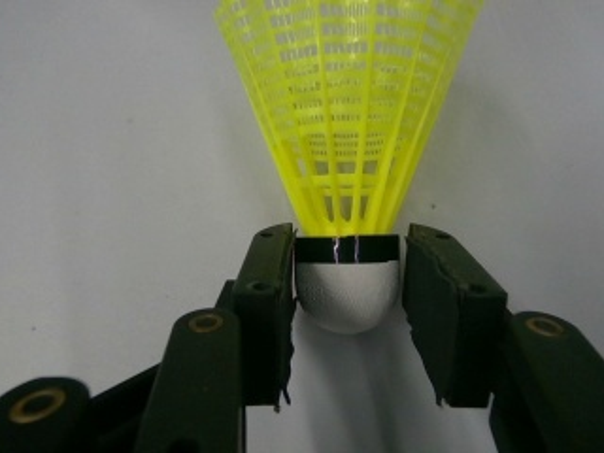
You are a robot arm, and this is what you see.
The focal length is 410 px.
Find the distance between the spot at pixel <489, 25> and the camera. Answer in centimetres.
13.5 centimetres.
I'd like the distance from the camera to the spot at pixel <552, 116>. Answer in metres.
0.123 metres.
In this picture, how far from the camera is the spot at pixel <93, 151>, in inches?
5.6 inches.
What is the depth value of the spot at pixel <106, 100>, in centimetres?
14.7 centimetres.
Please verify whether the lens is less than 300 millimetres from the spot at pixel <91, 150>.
Yes.
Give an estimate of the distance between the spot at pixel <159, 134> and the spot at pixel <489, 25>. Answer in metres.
0.117 metres.
